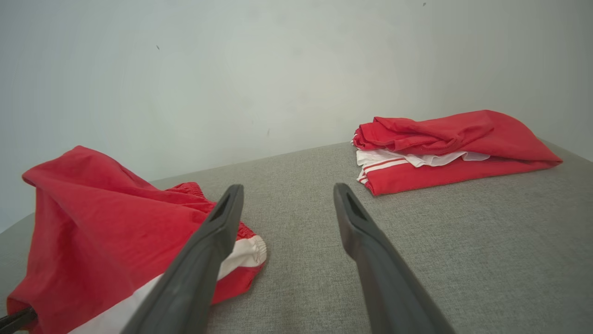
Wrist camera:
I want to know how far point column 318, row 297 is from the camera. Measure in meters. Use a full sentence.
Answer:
The z-distance from the camera to point column 318, row 297 is 0.176 meters.
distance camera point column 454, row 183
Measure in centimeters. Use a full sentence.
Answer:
From where the picture was taken, point column 454, row 183 is about 25.2 centimeters away.
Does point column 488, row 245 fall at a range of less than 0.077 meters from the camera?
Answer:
no
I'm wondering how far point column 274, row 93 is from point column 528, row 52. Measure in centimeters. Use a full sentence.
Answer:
The actual distance between point column 528, row 52 and point column 274, row 93 is close to 55.6 centimeters.
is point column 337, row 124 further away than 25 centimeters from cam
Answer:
yes
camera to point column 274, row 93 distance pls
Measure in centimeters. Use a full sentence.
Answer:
In camera coordinates, point column 274, row 93 has a depth of 52.4 centimeters.
